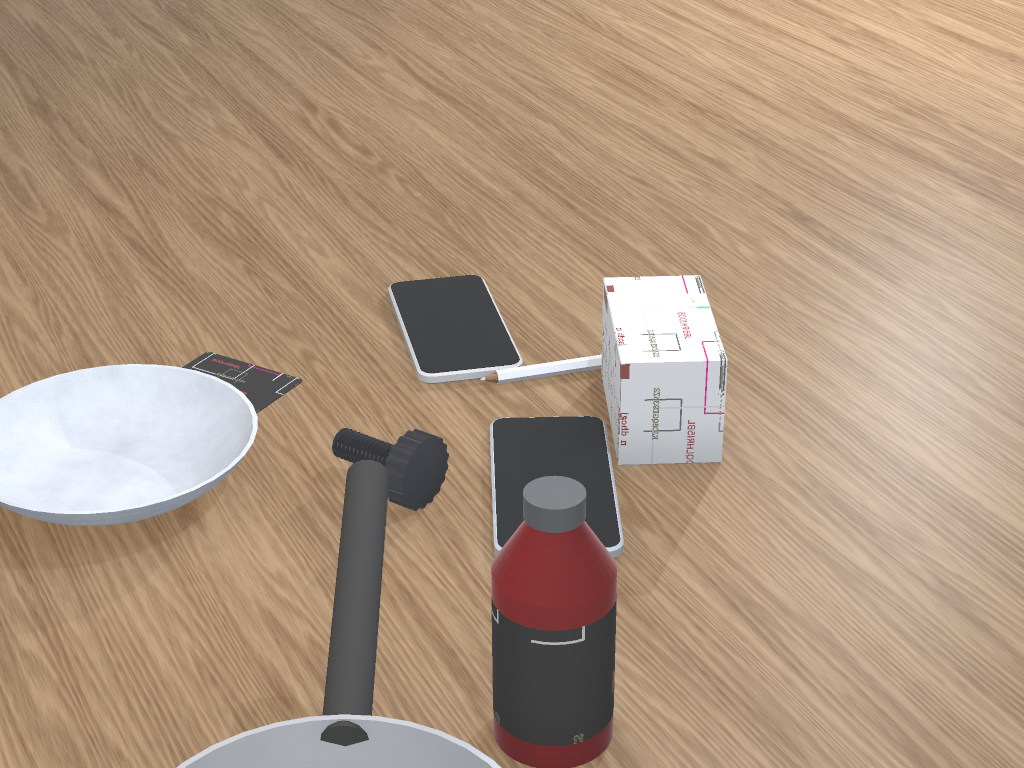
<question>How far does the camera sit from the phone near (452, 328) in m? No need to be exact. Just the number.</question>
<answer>1.28</answer>
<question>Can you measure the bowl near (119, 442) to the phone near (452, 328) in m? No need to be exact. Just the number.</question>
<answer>0.26</answer>
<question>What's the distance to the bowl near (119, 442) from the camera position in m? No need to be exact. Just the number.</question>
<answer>1.15</answer>
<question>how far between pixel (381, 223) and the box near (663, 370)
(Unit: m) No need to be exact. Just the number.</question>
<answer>0.44</answer>
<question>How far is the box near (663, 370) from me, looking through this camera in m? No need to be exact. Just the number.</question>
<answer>1.10</answer>
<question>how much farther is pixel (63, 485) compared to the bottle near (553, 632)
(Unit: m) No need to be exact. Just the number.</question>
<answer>0.27</answer>
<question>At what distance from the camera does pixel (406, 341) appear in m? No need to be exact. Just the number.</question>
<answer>1.27</answer>
